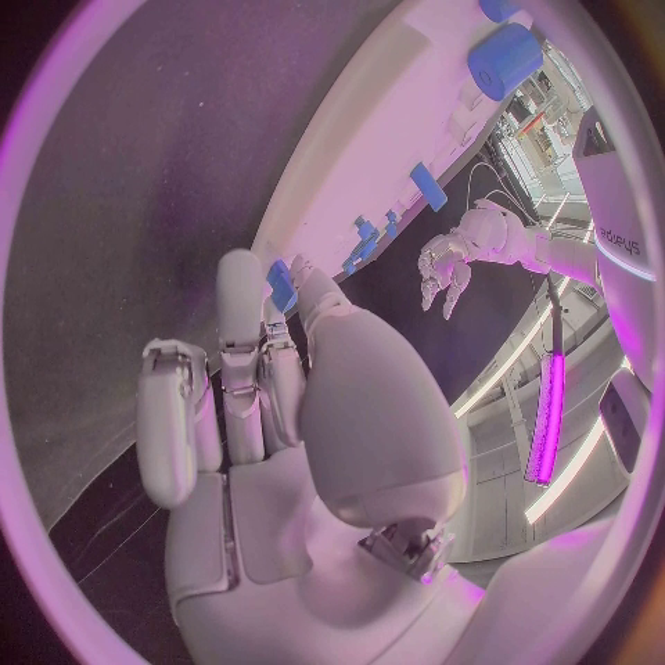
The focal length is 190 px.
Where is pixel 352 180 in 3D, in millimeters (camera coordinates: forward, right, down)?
(81, 13, -60)

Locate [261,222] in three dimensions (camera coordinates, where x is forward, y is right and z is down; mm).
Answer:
(87, -34, -45)

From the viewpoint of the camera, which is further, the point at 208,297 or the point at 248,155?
the point at 208,297

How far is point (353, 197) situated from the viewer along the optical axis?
3.96 inches

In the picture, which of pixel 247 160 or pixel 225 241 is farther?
pixel 225 241

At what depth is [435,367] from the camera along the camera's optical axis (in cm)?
120.7

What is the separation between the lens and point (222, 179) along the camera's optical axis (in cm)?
5.1

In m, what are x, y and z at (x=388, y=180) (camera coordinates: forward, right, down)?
(0.115, 0.045, -0.088)

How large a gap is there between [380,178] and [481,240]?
34.8 cm

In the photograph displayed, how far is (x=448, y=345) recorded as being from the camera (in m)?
1.158

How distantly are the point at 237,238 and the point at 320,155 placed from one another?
0.168ft

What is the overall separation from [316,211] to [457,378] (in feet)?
5.043

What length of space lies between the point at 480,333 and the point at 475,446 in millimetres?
2154

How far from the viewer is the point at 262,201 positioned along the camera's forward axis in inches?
3.02

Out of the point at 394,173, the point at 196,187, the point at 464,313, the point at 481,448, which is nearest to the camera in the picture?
the point at 196,187

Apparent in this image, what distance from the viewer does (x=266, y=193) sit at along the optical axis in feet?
0.242

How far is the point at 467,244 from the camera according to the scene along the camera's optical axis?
32.2 cm

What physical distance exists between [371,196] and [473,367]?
60.20 inches

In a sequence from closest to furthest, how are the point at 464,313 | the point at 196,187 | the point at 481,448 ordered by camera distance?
1. the point at 196,187
2. the point at 464,313
3. the point at 481,448

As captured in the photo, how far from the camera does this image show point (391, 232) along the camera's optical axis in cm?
33.1

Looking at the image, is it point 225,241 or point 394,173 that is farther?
point 394,173

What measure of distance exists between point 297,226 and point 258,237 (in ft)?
0.082

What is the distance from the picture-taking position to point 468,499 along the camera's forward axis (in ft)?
5.551
